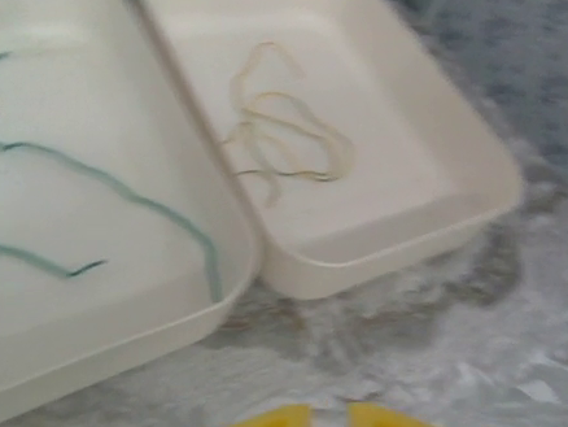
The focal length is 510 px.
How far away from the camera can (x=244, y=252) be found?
349 mm

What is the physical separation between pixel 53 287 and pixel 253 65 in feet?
1.019

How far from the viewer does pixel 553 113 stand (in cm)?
64.2

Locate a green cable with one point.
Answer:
(55, 156)

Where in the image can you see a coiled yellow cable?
[289,136]

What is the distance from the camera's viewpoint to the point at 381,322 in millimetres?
413

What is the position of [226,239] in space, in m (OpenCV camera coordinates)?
(-0.042, 0.020, 0.383)

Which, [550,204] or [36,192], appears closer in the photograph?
[36,192]

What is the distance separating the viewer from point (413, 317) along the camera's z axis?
42.2 centimetres

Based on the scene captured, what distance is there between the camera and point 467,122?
0.482 m

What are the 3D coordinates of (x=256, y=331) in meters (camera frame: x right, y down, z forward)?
(-0.021, 0.089, 0.384)

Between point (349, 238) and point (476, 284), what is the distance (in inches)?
5.06

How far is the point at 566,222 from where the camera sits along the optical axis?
0.538m

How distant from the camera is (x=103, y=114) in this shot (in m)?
0.468

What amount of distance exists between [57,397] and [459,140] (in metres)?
0.406

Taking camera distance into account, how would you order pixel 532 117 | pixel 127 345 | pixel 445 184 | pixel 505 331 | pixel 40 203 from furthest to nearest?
1. pixel 532 117
2. pixel 445 184
3. pixel 505 331
4. pixel 40 203
5. pixel 127 345

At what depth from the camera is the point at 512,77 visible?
678mm

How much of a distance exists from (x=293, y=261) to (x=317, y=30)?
0.374 metres

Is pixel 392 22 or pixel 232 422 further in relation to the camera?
pixel 392 22
